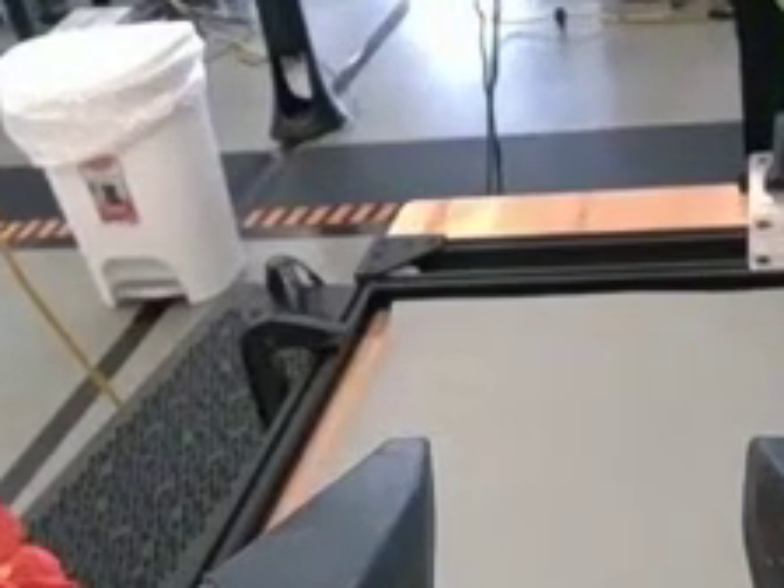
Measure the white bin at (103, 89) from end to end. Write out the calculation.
Real size: about 62.5 cm
Opposite edges: (91, 28), (144, 300)
Size in the image = sqrt((144 - 91)^2 + (300 - 28)^2) = 277 px
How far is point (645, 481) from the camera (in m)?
0.651
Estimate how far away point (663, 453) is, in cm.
66.9
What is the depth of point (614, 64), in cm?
347.6
